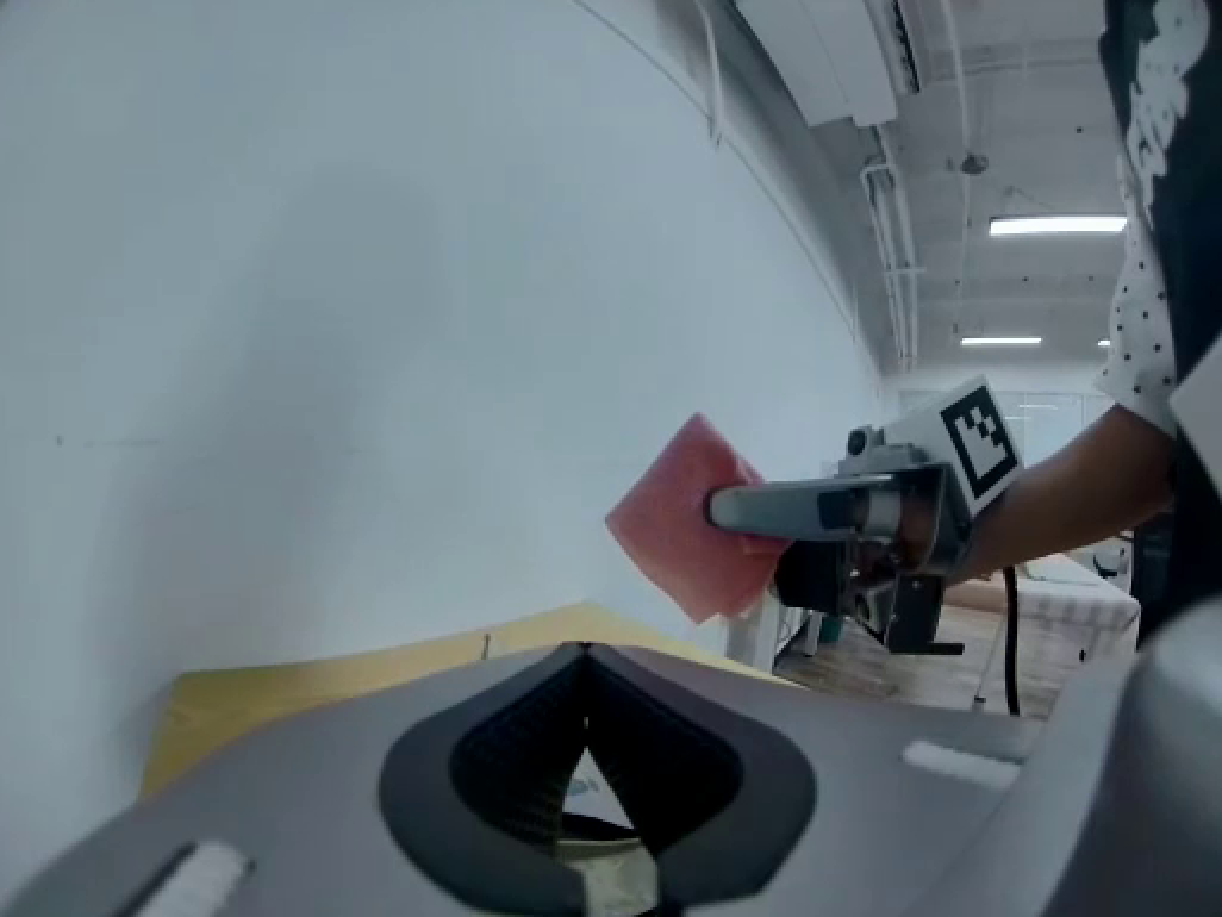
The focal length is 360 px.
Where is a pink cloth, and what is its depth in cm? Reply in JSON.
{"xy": [711, 568], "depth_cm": 19.9}
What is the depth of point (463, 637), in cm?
45.7
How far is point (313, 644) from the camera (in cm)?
33.7
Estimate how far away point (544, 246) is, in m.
0.527
